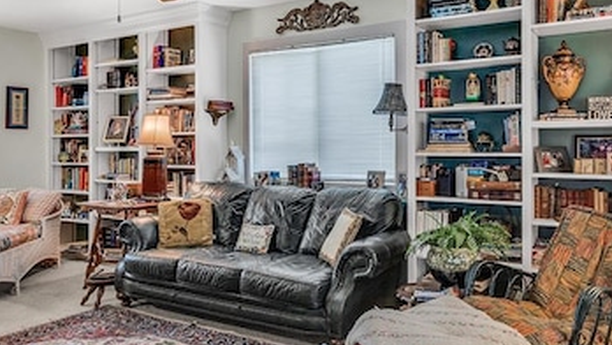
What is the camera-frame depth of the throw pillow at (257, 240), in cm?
407.8
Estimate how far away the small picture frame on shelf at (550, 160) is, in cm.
356.8
